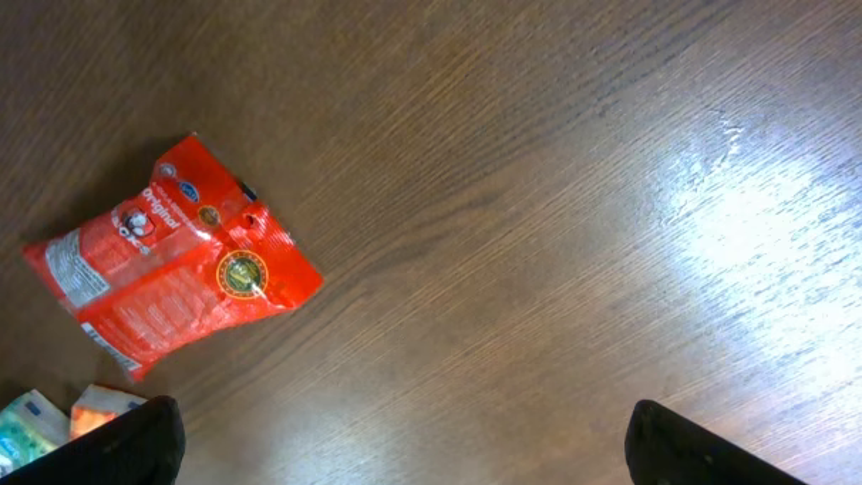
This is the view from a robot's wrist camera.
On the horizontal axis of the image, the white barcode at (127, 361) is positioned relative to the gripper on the left.
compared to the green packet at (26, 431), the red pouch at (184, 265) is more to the right in this shot.
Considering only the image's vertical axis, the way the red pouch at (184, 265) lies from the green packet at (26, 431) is up.
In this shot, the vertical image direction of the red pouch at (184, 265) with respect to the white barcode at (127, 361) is up.
